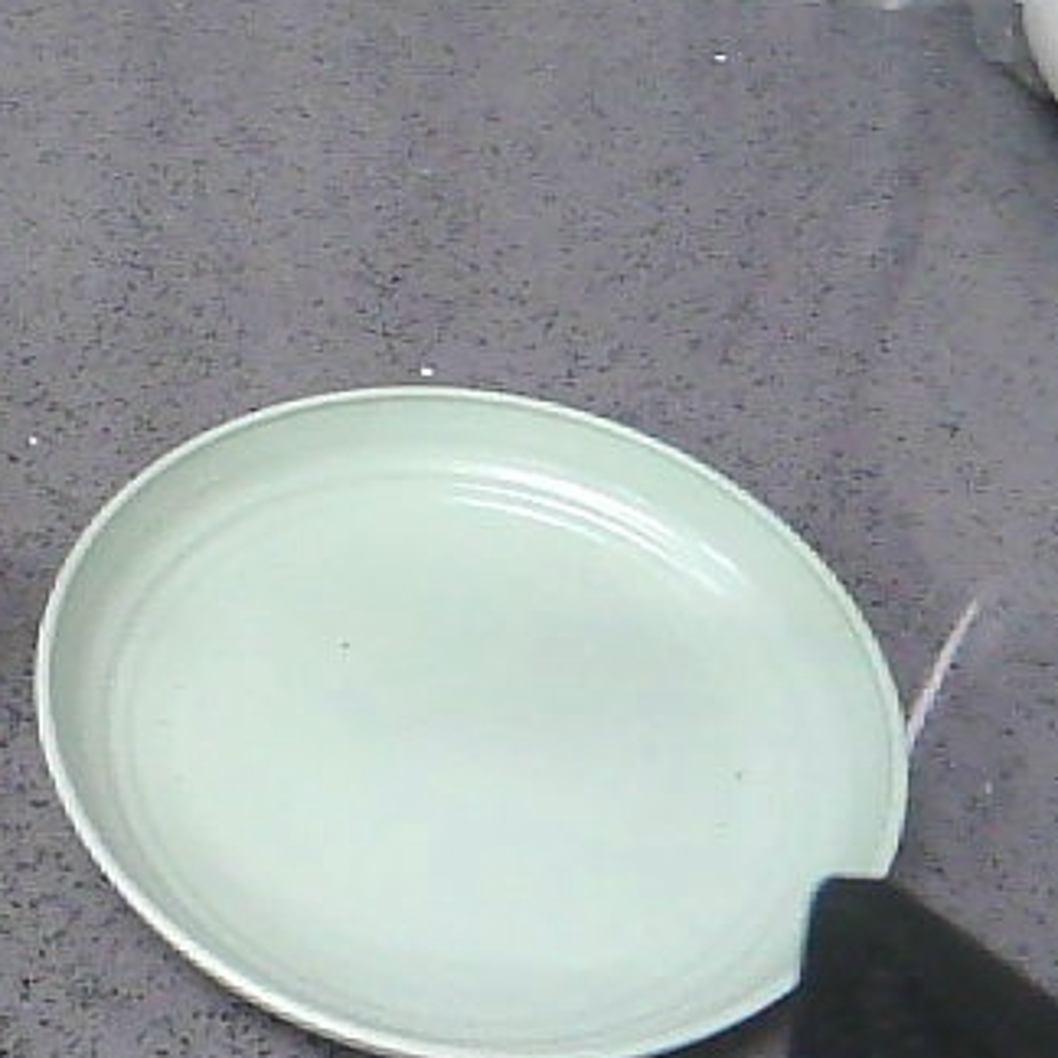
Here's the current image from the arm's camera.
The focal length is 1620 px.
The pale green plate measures 19.5 cm across.
